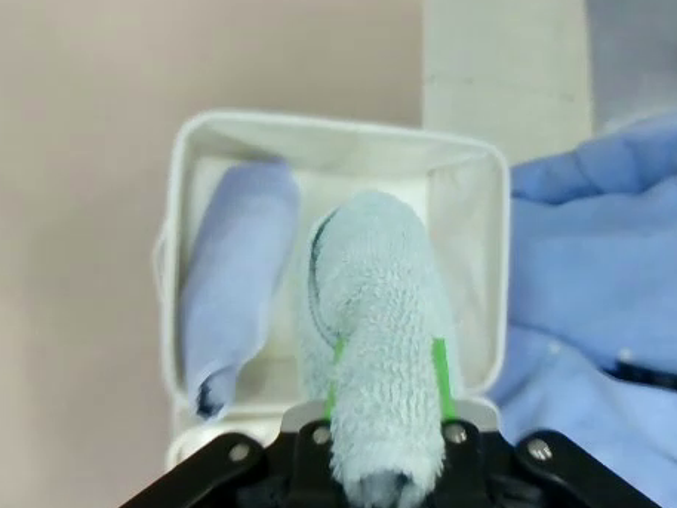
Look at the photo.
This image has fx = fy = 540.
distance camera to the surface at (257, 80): 20.6 inches.
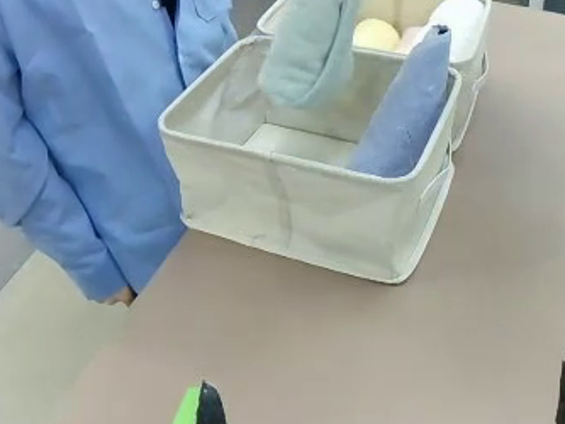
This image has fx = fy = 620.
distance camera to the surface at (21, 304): 71.0 inches.
